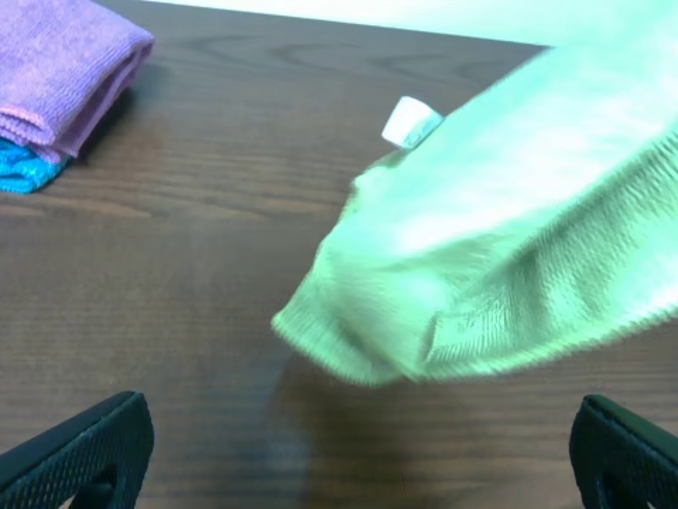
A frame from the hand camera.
1. Please compare point (88,183) and point (634,423) and say which is nearer to the camera.
Point (634,423) is closer to the camera.
2. What is the Euclidean distance between point (64,31) and point (336,217)? Roughly is fine.
I get 23 cm.
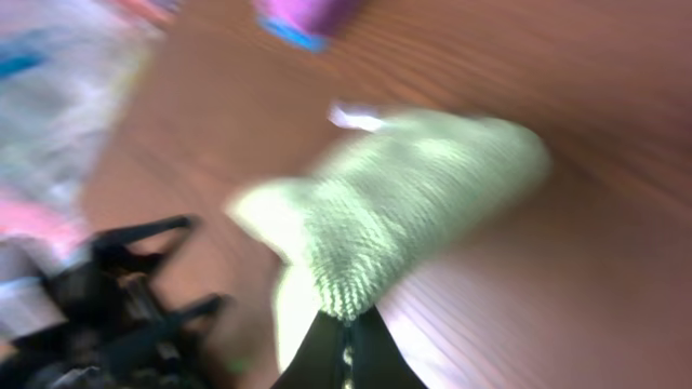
3. Please compare point (502,161) and point (187,129) and say which is nearer to the camera.
Point (502,161) is closer to the camera.
4. What is the Euclidean distance between point (187,129) and point (104,173)? Roughly is fine.
I get 25 cm.
